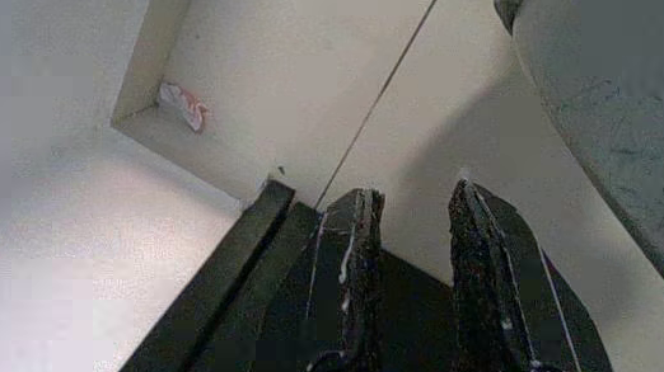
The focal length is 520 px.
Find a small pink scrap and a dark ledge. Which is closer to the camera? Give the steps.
Small pink scrap: at (182, 103), depth ≈ 69.2 cm
Dark ledge: at (213, 339), depth ≈ 44.6 cm
Comparison: 44.6 < 69.2
Closer: dark ledge
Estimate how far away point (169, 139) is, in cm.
66.8
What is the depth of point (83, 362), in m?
0.38
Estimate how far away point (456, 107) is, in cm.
62.3
